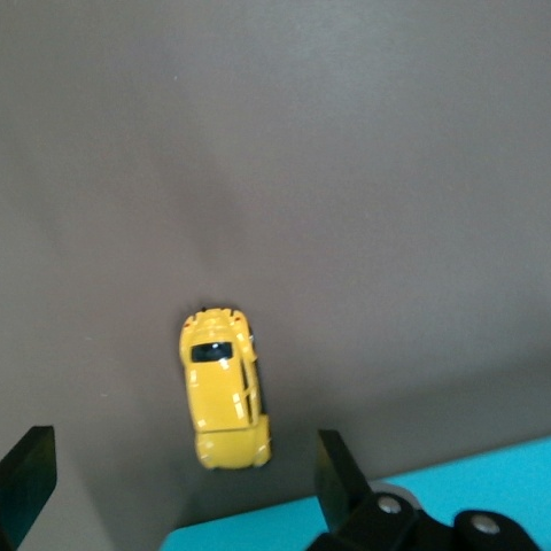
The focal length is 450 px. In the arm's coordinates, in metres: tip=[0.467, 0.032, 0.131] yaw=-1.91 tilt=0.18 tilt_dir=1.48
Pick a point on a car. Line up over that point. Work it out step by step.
Car: pixel (223, 403)
Where the gripper would land: (228, 351)
Offset right in the picture ≈ -0.003 m
Offset up in the picture ≈ -0.031 m
Picture right, in the arm's axes = (cos(yaw), sin(yaw)) = (cos(-1.91), sin(-1.91)) = (-0.333, -0.943)
Picture up, in the arm's axes = (-sin(yaw), cos(yaw)) = (0.943, -0.333)
Move = offset right · picture right + offset up · picture up = -0.003 · (-0.333, -0.943) + (-0.031) · (0.943, -0.333) = (-0.028, 0.013) m
New position = tip + move = (0.467, 0.032) + (-0.028, 0.013) = (0.439, 0.045) m
Distance to move = √((-0.028)² + 0.013²) = 0.031 m
Lined up before moving (within 0.02 m)? 0.031 ≥ 0.02, so no
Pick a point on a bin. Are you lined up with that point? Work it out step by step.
Bin: pixel (445, 493)
Where the gripper would land: (228, 351)
Offset right in the picture ≈ 0.123 m
Offset up in the picture ≈ -0.074 m
Picture right, in the arm's axes = (cos(yaw), sin(yaw)) = (cos(-1.91), sin(-1.91)) = (-0.333, -0.943)
Picture up, in the arm's axes = (-sin(yaw), cos(yaw)) = (0.943, -0.333)
Move = offset right · picture right + offset up · picture up = 0.123 · (-0.333, -0.943) + (-0.074) · (0.943, -0.333) = (-0.111, -0.091) m
New position = tip + move = (0.467, 0.032) + (-0.111, -0.091) = (0.356, -0.059) m
Distance to move = √((-0.111)² + (-0.091)²) = 0.144 m
Lined up (within 0.02 m)? 0.144 ≥ 0.02, so no
